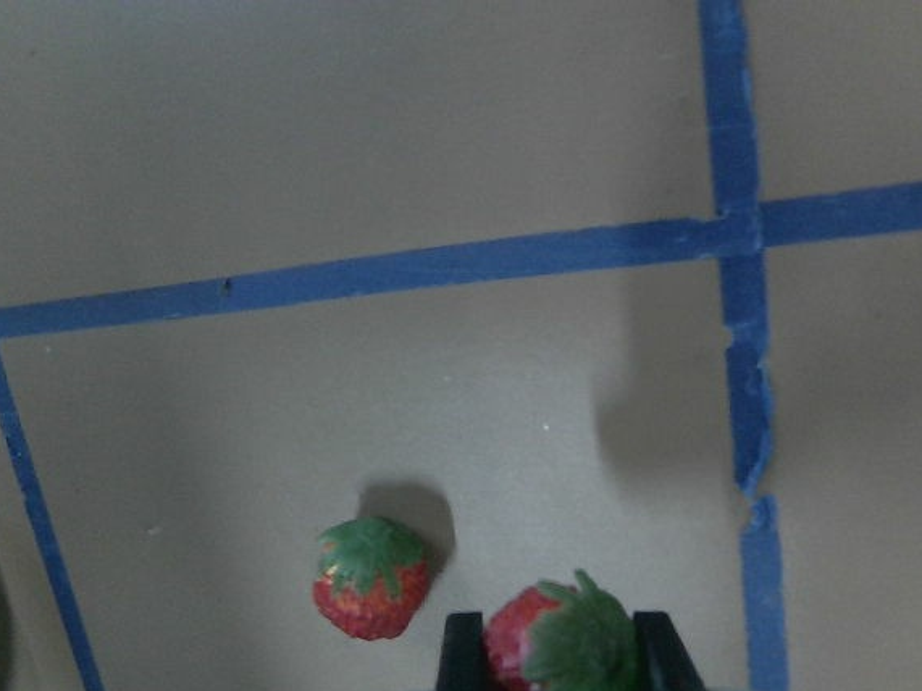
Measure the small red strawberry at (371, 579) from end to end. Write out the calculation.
Physical size ≈ 3.2 cm
Endpoints: (371, 517), (371, 638)
Size in pixels = 638 − 517 = 121 px
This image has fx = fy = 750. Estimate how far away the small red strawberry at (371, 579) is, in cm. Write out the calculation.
Distance from the camera = focal length × physical size / size in pixels = 750 × 3.2 / 121 = 19.8 cm
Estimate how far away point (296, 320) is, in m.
0.207
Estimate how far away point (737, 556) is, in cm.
18.7
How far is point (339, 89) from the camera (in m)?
0.185
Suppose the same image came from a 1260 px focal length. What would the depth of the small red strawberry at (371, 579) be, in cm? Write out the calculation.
Distance from the camera = focal length × physical size / size in pixels = 1260 × 3.2 / 121 = 33.3 cm
